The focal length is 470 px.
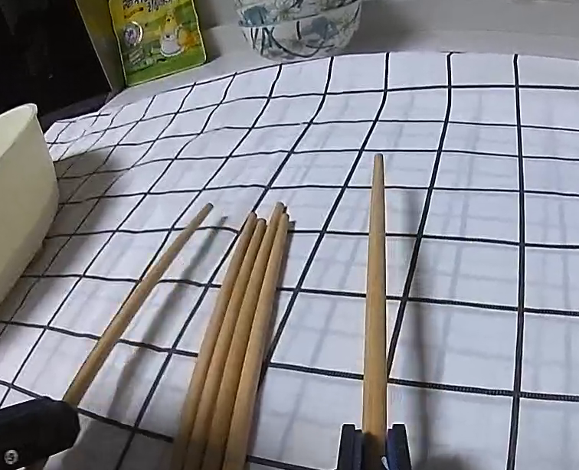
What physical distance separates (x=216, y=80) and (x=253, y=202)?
20.1 cm

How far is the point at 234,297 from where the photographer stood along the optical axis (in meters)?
0.21

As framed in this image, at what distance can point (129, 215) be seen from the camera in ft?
0.98

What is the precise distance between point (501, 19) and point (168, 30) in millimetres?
382

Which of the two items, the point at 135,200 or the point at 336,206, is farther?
the point at 135,200

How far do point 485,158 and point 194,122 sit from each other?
0.24 metres

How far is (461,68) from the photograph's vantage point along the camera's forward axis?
302 mm

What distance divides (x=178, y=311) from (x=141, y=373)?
0.04 m

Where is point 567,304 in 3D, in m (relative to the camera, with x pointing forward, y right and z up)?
(0.158, 0.107, -0.023)

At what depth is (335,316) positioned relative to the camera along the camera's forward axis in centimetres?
18.6

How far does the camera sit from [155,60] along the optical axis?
56.3cm

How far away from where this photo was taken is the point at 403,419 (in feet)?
0.47

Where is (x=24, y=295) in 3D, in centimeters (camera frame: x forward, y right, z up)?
(27.3, -17.5, -2.9)

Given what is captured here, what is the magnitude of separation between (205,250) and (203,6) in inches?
16.89

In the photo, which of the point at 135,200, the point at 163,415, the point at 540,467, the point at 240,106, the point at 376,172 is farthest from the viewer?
the point at 240,106

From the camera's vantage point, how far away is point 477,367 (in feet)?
0.49

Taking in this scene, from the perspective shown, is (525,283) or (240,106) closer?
(525,283)

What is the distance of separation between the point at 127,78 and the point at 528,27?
490mm

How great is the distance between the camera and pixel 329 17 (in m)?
0.38

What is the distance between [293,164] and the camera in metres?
0.29

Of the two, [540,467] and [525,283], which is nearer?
[540,467]

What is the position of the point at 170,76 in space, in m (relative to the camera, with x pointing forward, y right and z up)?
(0.566, -0.155, 0.206)

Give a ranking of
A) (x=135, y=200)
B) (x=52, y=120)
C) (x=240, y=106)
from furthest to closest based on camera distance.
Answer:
(x=52, y=120)
(x=240, y=106)
(x=135, y=200)
